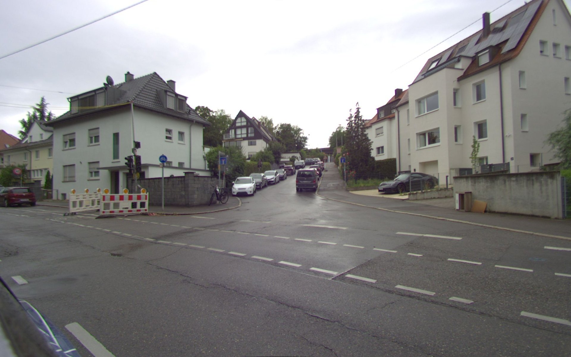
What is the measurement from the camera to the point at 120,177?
22947 millimetres

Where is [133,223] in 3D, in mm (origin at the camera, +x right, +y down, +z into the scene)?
(-5951, 1804, 11995)

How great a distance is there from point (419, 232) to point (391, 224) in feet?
5.02

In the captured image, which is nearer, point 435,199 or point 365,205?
point 365,205

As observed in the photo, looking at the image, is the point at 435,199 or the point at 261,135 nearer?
the point at 435,199

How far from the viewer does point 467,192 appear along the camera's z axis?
12867 mm

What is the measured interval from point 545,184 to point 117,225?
15.5 meters

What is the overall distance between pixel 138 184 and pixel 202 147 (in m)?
11.7

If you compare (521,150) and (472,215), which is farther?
(521,150)

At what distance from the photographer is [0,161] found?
2085 inches

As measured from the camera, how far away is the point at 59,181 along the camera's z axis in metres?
29.2

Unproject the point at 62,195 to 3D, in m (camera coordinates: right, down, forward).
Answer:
(-21.08, 1.63, 28.68)

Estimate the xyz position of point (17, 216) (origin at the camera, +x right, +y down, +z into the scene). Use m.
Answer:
(-14.10, 2.01, 15.90)

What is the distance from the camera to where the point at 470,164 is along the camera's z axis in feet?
78.5

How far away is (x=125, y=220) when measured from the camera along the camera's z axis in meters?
13.1

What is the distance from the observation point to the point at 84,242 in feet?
26.9

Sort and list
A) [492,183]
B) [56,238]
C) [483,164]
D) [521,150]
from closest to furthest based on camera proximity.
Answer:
[56,238] < [492,183] < [521,150] < [483,164]

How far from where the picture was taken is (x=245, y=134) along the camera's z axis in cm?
6902

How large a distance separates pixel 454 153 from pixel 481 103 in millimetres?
4063

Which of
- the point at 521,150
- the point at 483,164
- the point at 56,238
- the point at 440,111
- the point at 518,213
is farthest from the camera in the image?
the point at 440,111

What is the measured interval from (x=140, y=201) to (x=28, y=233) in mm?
5300

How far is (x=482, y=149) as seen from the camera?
22.9 m

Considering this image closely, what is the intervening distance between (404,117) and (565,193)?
23324mm
